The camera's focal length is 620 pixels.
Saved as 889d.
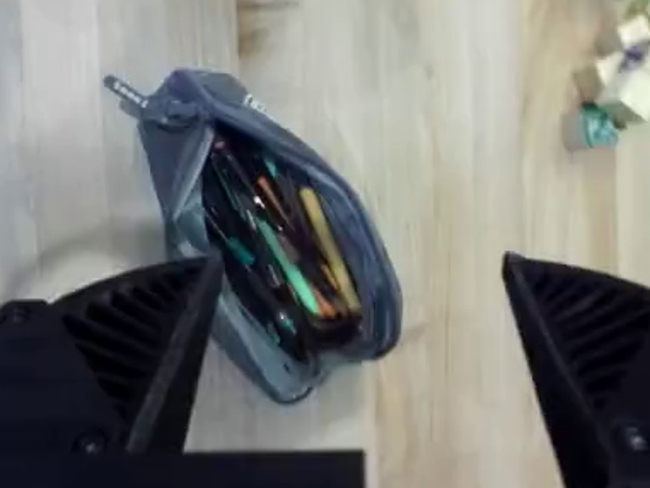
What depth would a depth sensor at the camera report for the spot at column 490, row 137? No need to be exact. ~49 cm
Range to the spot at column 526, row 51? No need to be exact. ~49 cm
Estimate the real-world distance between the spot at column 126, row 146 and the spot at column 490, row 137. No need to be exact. ~27 cm
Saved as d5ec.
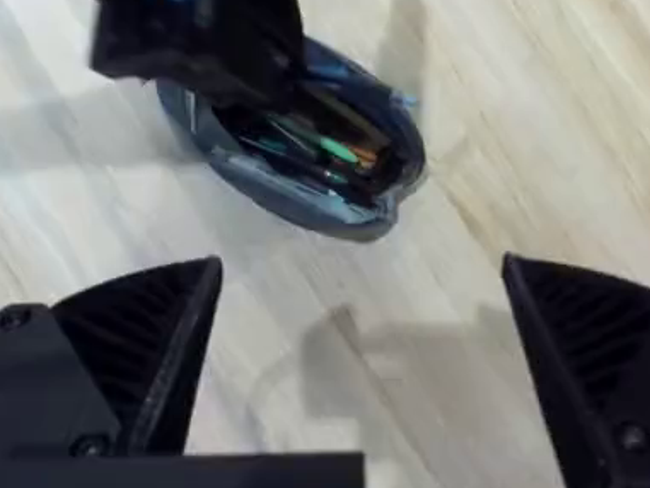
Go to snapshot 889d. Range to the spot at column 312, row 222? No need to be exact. ~43 cm
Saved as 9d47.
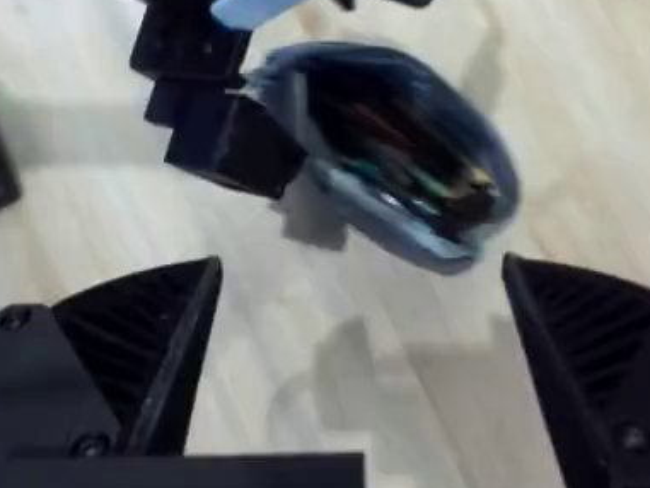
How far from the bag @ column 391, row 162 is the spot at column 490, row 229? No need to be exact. ~9 cm
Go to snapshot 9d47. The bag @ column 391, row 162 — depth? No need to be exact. ~49 cm
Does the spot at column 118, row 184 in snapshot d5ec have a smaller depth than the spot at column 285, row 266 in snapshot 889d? no
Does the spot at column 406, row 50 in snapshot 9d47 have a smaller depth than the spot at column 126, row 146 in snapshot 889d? no
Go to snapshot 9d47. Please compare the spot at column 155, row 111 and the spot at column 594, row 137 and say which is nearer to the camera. the spot at column 155, row 111
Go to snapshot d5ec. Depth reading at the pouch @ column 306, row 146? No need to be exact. ~49 cm
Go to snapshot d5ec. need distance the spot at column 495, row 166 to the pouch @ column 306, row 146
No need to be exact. ~16 cm
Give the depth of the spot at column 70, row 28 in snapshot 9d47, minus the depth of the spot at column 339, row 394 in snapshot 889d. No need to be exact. 9 cm
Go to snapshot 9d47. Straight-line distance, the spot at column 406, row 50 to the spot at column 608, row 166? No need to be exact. ~20 cm
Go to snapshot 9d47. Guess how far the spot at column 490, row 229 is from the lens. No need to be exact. ~48 cm
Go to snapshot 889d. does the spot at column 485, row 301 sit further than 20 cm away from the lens yes
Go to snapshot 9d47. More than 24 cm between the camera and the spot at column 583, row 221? yes
